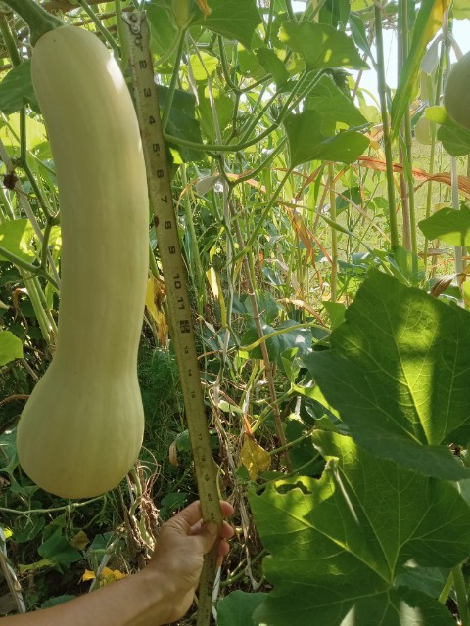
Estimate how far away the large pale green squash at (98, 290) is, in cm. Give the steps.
Opposite edges: (87, 29), (72, 497)
Actual size ~ 34.6 cm
Size in pixels = sqrt((87 - 72)**2 + (497 - 29)**2) = 468 px
Focal length ~ 580 px
Distance = focal length * actual size / size in pixels = 580 * 34.6 / 468 = 42.9 cm
